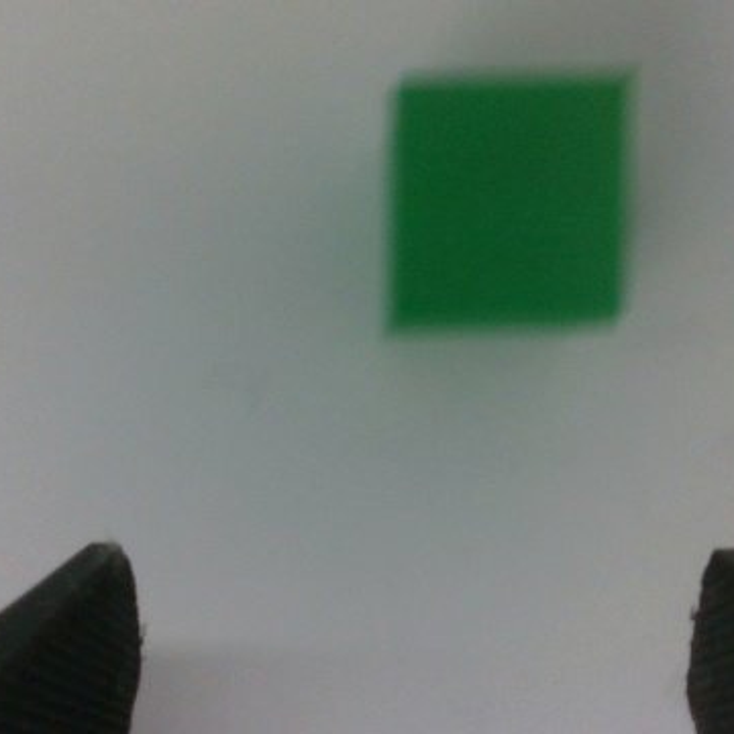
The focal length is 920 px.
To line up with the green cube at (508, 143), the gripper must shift right.
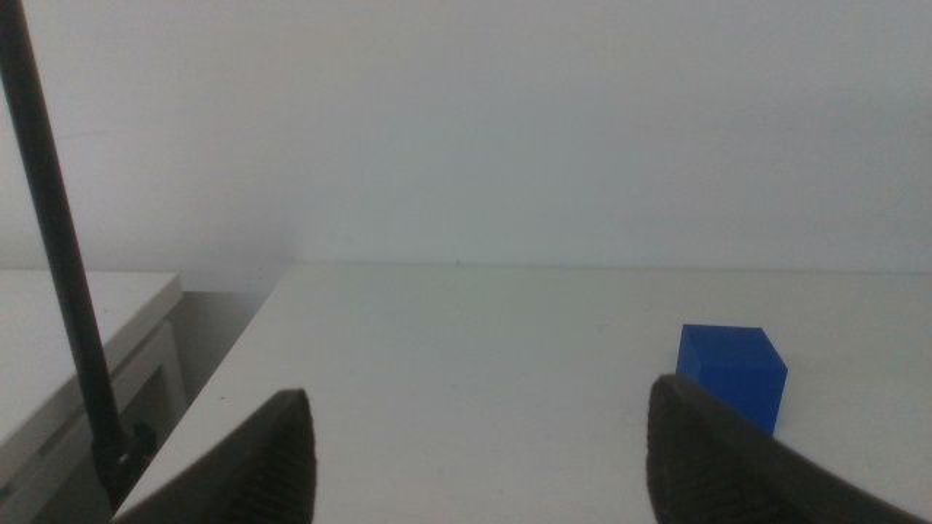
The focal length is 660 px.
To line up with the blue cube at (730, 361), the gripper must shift right.
